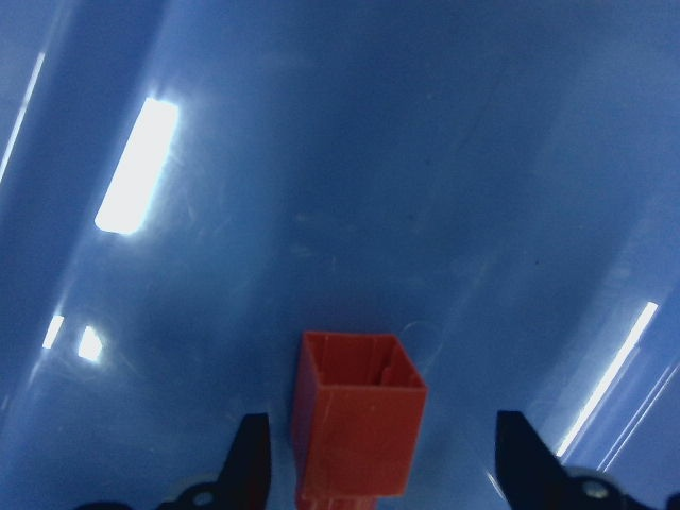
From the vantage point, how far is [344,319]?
0.155 m

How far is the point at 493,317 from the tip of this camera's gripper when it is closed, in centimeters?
5.4

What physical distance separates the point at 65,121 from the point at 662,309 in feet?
0.655

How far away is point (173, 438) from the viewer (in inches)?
6.07

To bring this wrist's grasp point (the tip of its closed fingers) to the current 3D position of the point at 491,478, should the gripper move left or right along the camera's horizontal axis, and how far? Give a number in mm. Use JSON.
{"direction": "right", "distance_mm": 44}

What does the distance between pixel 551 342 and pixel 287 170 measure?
0.112m

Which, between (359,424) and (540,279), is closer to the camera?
(359,424)

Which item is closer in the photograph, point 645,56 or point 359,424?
point 359,424

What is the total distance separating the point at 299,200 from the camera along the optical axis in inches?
5.52

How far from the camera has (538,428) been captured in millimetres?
187

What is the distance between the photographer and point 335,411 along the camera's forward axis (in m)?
0.127

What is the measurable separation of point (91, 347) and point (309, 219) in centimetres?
7.2

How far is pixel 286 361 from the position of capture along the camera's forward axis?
0.507ft

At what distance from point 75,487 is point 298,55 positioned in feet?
0.474

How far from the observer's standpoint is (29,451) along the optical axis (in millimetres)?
144

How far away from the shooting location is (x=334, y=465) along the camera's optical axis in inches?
5.15

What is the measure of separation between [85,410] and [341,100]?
0.116 metres

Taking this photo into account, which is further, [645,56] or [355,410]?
[645,56]

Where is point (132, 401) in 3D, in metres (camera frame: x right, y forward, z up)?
(-0.063, 0.147, -0.043)

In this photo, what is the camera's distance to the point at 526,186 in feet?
0.509

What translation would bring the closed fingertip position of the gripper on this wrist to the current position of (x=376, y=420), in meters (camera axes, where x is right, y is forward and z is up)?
(-0.003, -0.030, 0.014)

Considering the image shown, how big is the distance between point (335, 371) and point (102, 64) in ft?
0.330

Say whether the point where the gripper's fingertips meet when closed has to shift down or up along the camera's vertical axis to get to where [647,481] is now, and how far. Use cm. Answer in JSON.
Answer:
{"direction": "down", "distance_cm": 3.3}

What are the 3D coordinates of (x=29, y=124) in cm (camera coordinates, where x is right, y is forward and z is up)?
(-6.5, 10.1, 2.7)

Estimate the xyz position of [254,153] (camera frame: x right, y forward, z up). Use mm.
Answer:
(-24, 134, 28)
